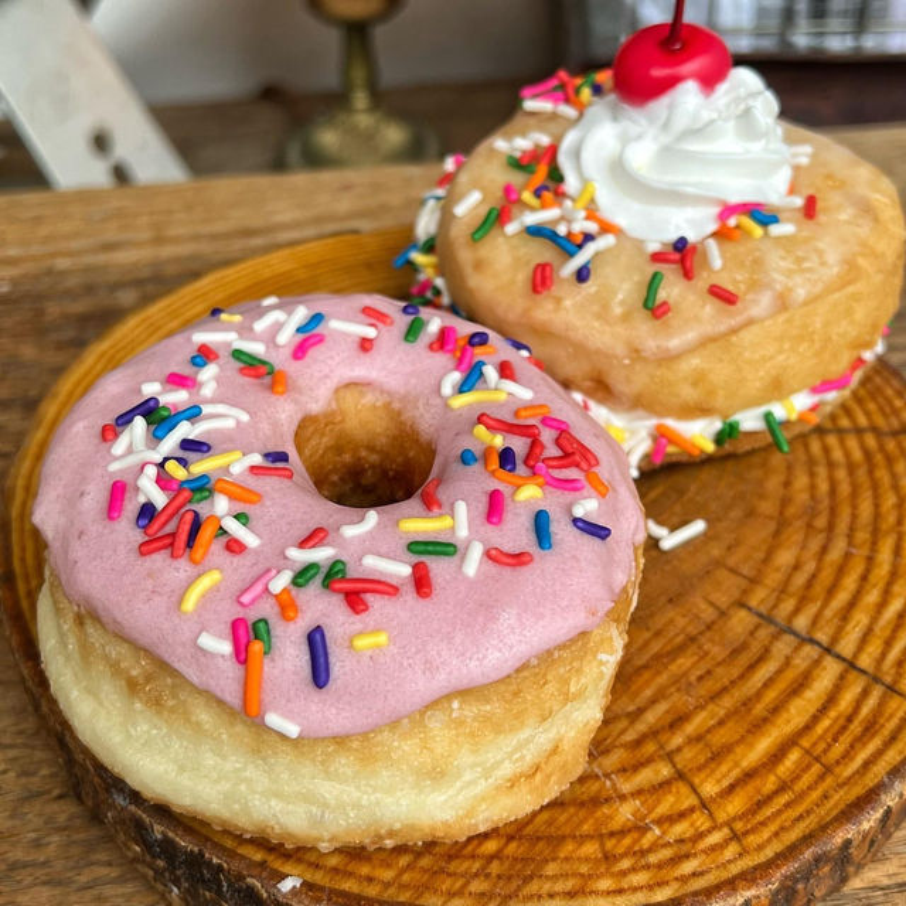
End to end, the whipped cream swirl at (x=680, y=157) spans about 4.2 centimeters.
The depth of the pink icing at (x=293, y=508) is 26.6 centimeters.
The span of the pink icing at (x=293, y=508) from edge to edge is 8.8 centimeters.
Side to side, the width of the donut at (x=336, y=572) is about 8.8 centimeters.
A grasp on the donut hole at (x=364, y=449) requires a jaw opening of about 2.1 centimeters.
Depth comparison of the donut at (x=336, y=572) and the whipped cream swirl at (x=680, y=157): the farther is the whipped cream swirl.
